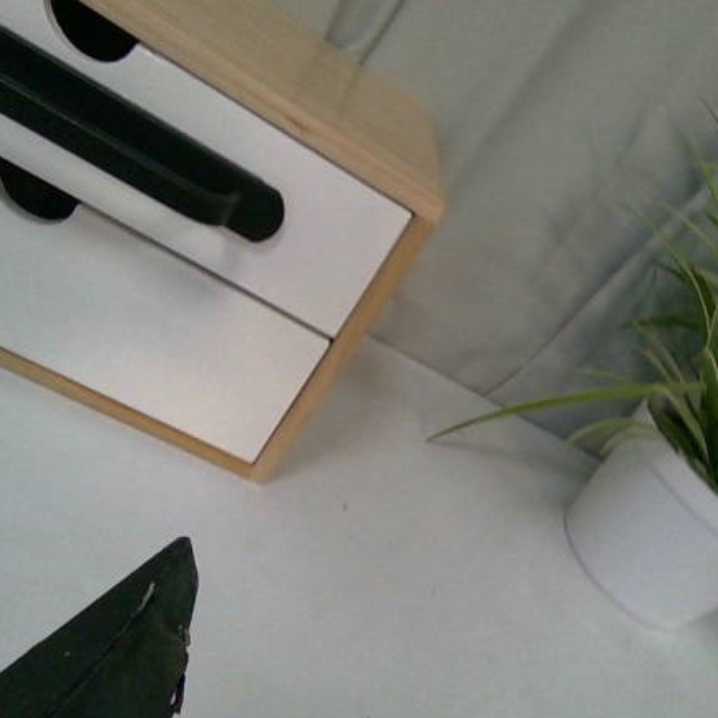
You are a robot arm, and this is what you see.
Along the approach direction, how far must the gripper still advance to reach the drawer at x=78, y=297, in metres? It's 0.245 m.
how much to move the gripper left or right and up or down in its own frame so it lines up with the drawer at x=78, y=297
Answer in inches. It's 6.9 in left and 2.0 in down.
